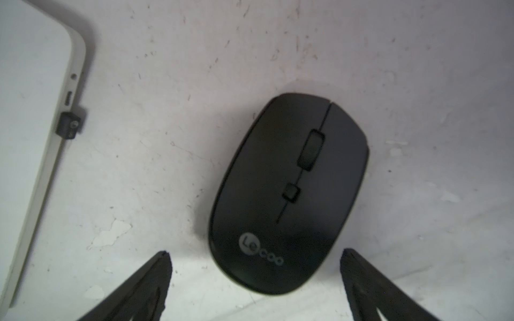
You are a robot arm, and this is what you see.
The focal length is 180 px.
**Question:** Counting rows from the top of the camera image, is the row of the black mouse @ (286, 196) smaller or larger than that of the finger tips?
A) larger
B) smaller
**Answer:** B

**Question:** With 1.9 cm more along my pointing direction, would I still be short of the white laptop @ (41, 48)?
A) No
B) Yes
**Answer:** B

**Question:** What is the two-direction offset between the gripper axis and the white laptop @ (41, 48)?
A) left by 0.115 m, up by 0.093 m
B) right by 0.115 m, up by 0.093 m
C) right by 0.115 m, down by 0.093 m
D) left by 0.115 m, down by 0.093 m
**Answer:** A

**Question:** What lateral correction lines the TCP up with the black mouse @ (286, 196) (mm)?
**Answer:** right by 14 mm

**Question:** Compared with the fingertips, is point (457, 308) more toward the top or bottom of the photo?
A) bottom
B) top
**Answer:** A

